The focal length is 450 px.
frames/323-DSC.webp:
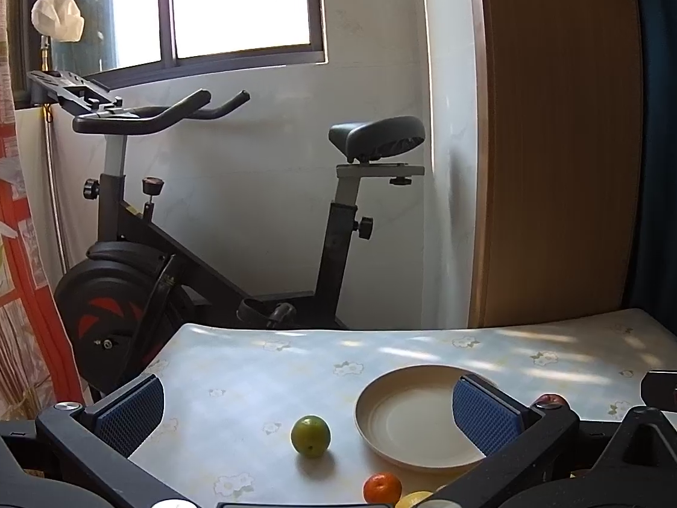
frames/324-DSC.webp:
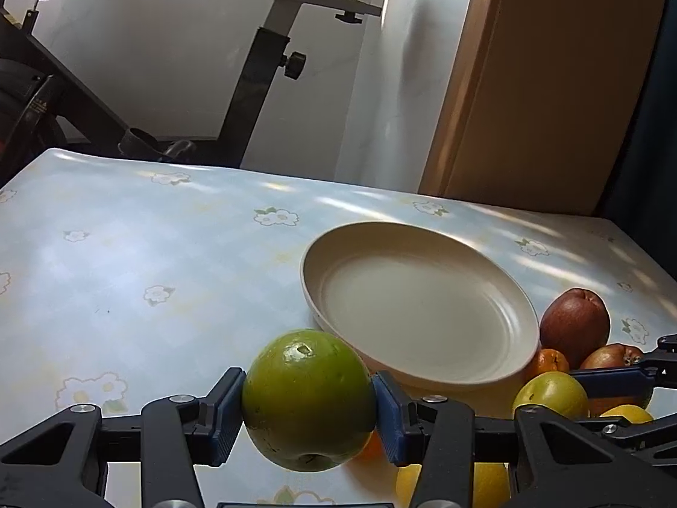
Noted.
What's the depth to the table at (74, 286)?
31.4 centimeters
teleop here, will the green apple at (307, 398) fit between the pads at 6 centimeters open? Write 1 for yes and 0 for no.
1
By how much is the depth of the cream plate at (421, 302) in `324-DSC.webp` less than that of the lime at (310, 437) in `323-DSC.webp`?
11.2 centimeters
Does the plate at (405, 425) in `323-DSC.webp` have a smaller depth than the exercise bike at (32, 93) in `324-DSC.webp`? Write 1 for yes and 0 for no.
1
